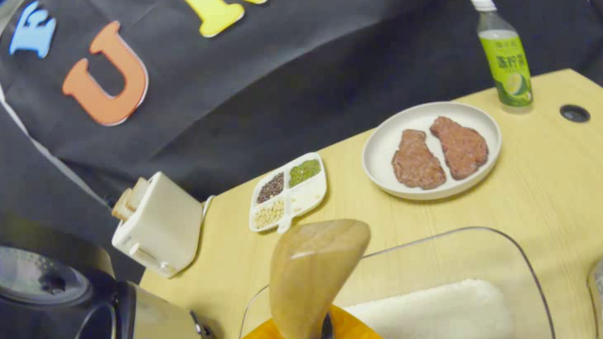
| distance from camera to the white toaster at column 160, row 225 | 0.434 m |
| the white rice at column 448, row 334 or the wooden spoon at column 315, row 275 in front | The wooden spoon |
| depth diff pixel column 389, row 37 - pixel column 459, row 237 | 0.235 m |
